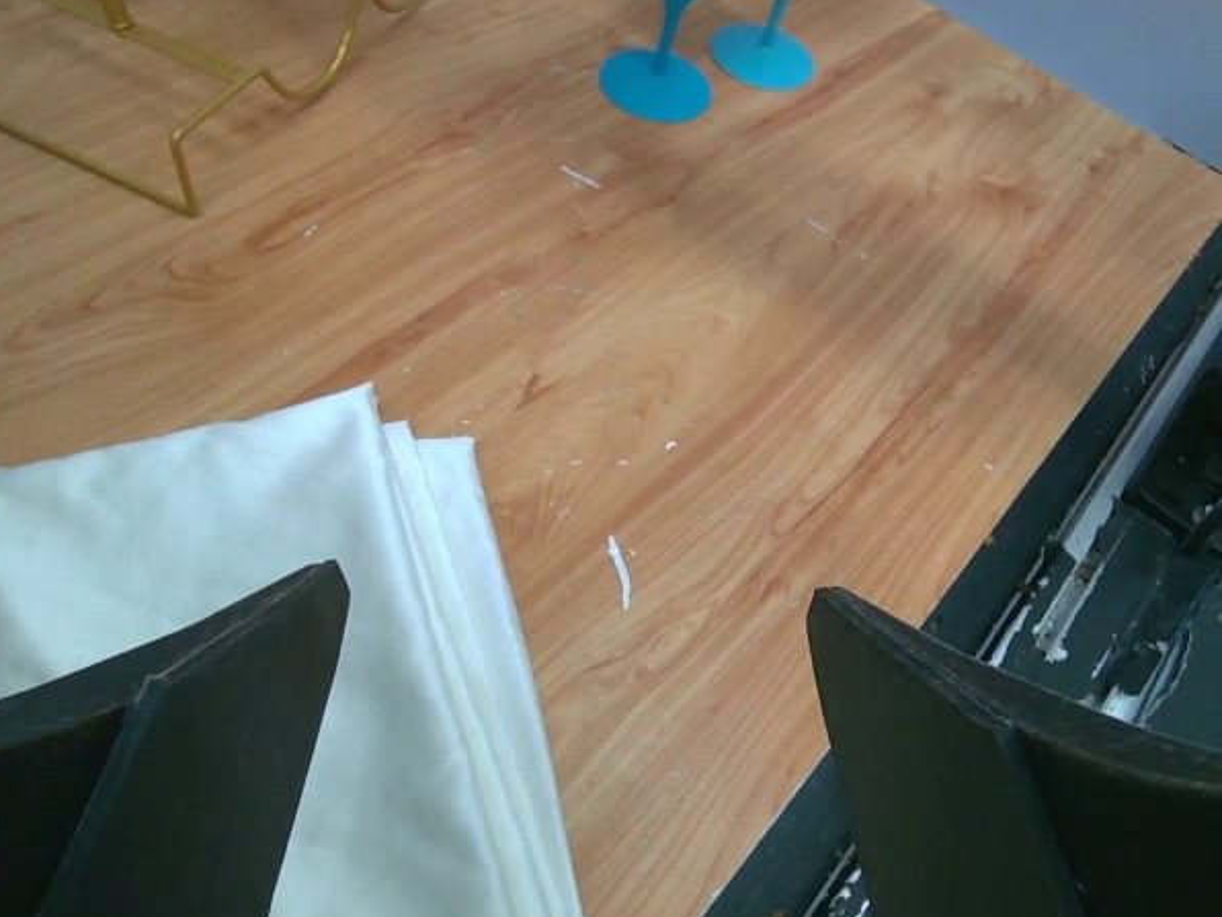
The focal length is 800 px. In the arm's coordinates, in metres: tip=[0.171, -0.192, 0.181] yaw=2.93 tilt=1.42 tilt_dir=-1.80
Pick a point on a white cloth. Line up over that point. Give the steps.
White cloth: at (427, 866)
Where the gripper would land: (522, 776)
Error right in the picture ≈ -0.029 m
Error up in the picture ≈ -0.031 m
Picture right, in the arm's axes = (cos(yaw), sin(yaw)) = (cos(2.93), sin(2.93)) = (-0.978, 0.210)
Picture up, in the arm's axes = (-sin(yaw), cos(yaw)) = (-0.210, -0.978)
Move = error right * picture right + error up * picture up = -0.029 * (-0.978, 0.210) + (-0.031) * (-0.210, -0.978) = (0.035, 0.024) m
New position = tip + move = (0.171, -0.192) + (0.035, 0.024) = (0.206, -0.168) m
Length of the move = sqrt(0.035^2 + 0.024^2) = 0.042 m
Lined up before the move (within 0.02 m)? 0.042 >= 0.02, so no
